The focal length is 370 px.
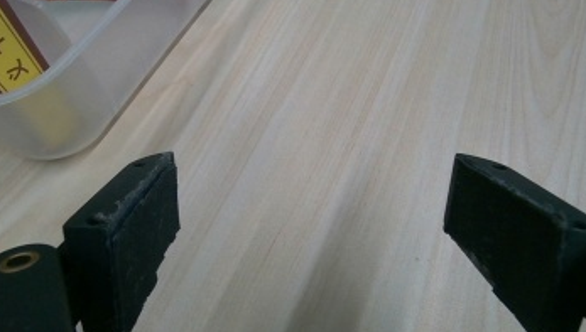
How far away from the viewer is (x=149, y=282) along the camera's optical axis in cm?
7.6

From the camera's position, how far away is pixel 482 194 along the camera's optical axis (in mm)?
84

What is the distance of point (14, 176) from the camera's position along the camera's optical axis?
15.0cm

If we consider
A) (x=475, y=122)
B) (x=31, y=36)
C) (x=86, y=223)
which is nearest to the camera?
(x=86, y=223)

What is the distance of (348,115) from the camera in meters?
0.174

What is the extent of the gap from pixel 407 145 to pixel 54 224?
152 mm

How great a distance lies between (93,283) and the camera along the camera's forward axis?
0.208 feet

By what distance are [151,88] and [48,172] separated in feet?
0.192

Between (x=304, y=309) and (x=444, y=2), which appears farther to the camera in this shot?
(x=444, y=2)

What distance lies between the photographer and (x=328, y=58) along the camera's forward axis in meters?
0.191

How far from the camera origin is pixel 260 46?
192 mm

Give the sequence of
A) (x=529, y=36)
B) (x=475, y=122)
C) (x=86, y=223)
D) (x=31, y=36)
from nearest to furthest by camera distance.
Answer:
(x=86, y=223) < (x=31, y=36) < (x=475, y=122) < (x=529, y=36)

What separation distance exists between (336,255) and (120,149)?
0.103 metres

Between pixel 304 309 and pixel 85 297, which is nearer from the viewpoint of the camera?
pixel 85 297

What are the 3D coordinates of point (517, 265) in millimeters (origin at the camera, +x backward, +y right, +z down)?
(-75, 45, 20)

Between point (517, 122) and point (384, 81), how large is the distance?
6.6 centimetres

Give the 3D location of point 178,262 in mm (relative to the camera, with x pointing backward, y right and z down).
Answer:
(-138, -43, 36)

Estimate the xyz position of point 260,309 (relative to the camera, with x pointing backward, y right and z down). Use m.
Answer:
(-0.133, -0.012, 0.051)

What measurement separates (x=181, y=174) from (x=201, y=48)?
74mm

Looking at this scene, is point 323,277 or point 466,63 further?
point 466,63

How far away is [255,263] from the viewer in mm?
140

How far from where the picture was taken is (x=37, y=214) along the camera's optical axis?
0.143 meters
